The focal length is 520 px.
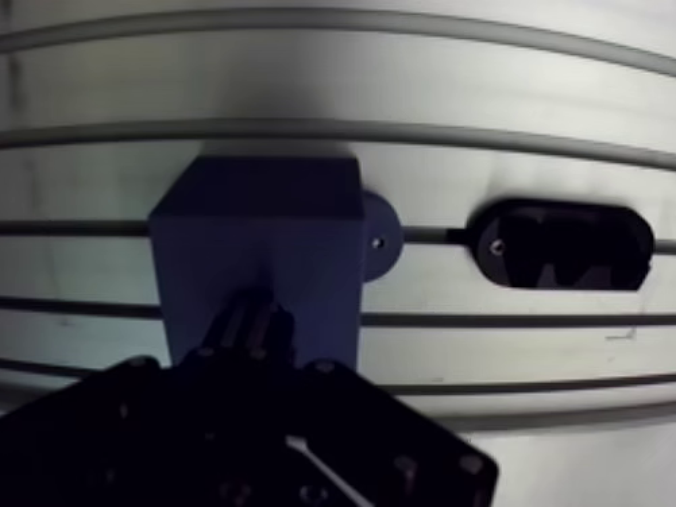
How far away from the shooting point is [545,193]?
0.782ft

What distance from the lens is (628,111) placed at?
0.714 feet

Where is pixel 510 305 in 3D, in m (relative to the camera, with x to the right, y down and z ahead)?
(0.093, 0.028, 0.268)

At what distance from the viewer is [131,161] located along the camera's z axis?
23.0 cm

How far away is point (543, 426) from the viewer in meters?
0.304

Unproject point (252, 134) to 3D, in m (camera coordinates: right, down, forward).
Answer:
(-0.039, -0.055, 0.231)

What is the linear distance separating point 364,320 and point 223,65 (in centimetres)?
14.9

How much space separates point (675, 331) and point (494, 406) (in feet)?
0.428

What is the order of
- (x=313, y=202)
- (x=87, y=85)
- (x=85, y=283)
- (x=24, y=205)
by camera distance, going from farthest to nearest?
(x=85, y=283), (x=24, y=205), (x=87, y=85), (x=313, y=202)

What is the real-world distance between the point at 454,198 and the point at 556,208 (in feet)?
0.168

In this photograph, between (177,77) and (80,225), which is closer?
(177,77)

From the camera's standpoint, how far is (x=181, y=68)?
211 mm

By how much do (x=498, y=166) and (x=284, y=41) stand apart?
0.113 m

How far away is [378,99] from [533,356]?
0.568ft

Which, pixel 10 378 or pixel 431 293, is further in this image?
pixel 10 378

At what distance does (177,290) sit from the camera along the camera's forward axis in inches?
7.06

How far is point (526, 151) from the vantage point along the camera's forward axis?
231 mm

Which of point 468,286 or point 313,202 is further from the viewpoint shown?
point 468,286

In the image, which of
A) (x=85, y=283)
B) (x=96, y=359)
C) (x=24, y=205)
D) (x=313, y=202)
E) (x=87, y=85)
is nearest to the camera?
(x=313, y=202)

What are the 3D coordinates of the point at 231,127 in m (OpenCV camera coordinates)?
(-0.049, -0.058, 0.229)

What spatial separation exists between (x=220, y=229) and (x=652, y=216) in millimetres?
222

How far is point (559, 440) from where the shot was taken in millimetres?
306

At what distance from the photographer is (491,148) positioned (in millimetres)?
231
